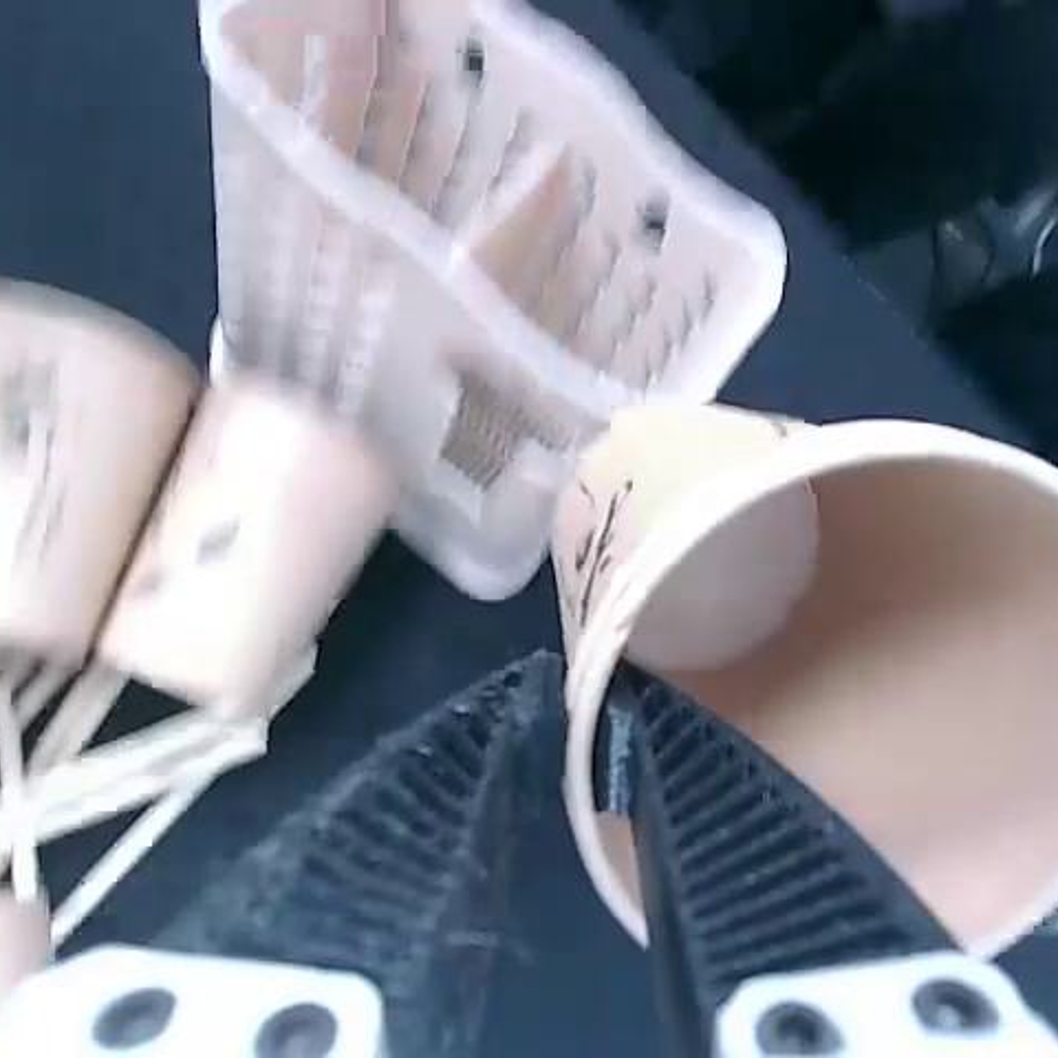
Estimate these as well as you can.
Query: How wide must the gripper open to fit around the paper cup at pixel [276, 501]? A rough figure will do. Don't use digits.
Result: Six centimetres
Query: how long is the thing, the paper cup at pixel [276, 501]
A rough figure will do. Don't use digits.
Result: Nine centimetres
Query: What's the distance from my viewpoint to the paper cup at pixel [276, 501]? A rough figure will do. Don't use digits.
Result: Twenty-eight centimetres
